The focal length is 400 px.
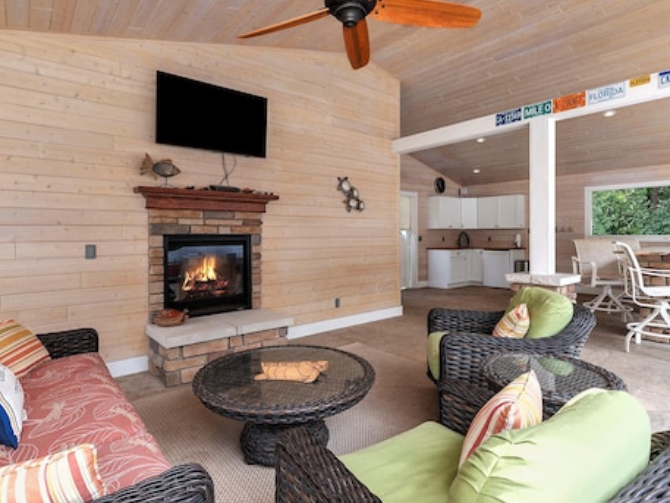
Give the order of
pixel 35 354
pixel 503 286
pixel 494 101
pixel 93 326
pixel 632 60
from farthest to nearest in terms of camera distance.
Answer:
1. pixel 503 286
2. pixel 494 101
3. pixel 632 60
4. pixel 93 326
5. pixel 35 354

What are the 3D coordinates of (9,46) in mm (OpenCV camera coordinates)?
(-2370, -1499, 2762)

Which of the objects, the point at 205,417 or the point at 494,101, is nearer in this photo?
the point at 205,417

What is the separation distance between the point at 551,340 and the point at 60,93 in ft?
12.6

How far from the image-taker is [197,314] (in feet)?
12.3

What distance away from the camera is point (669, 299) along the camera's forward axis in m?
4.31

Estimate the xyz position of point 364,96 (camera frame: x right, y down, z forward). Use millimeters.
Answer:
(376, -2035, 5045)

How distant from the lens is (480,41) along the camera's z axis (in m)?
4.21

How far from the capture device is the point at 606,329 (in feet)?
15.9

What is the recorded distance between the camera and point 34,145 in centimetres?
290

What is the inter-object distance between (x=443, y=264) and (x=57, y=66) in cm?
695

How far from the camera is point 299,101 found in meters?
4.45

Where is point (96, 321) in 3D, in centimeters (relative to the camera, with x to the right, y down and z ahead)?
(-195, 56, 324)

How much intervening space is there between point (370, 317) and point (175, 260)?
2616 millimetres

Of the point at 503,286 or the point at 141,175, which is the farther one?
the point at 503,286

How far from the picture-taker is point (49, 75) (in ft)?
9.58

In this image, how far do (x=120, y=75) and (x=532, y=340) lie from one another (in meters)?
3.66

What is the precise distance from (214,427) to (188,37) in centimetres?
320

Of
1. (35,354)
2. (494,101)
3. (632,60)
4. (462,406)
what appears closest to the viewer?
(462,406)

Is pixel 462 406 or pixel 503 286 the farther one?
pixel 503 286

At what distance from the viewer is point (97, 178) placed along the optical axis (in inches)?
125

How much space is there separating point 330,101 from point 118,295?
10.3ft

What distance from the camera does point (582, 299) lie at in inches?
281
